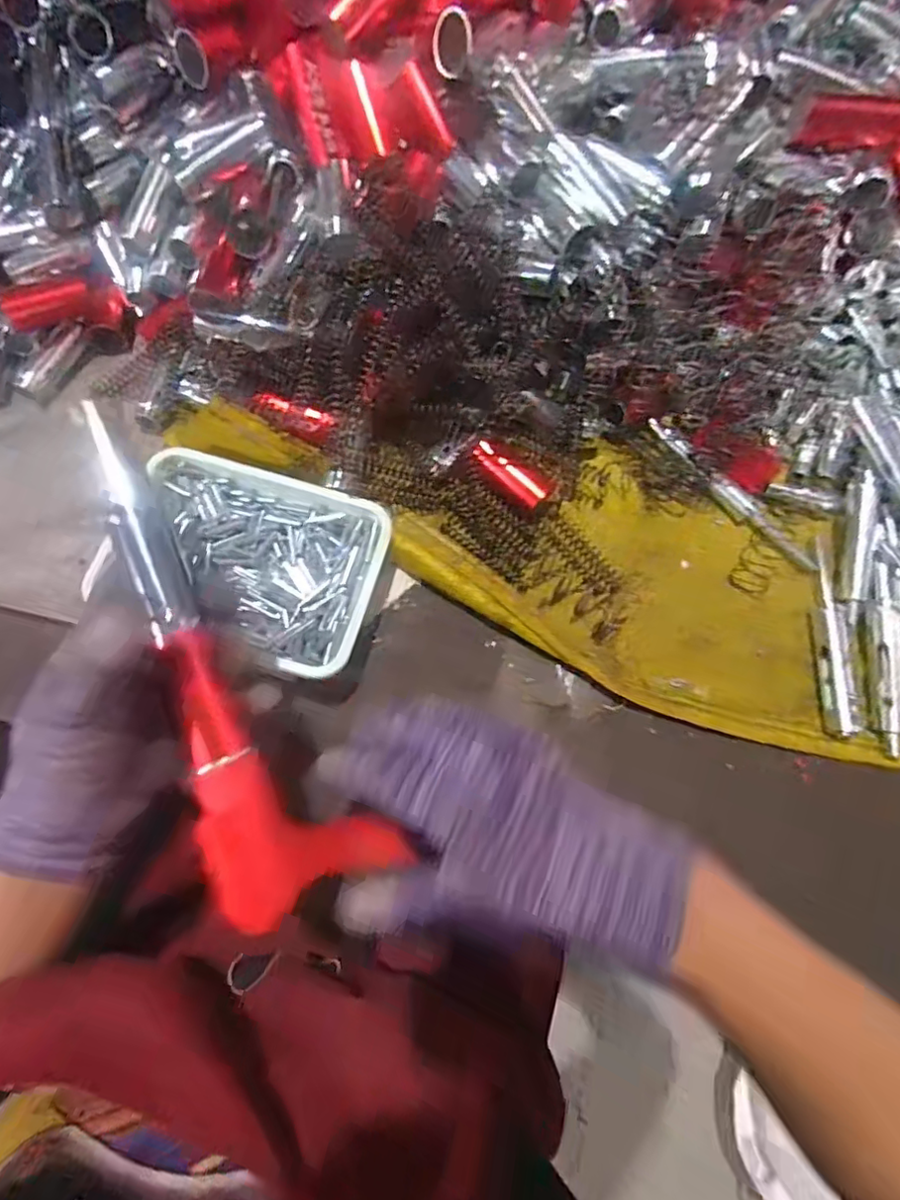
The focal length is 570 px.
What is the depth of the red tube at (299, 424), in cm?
39.7
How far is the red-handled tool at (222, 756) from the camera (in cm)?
26.7
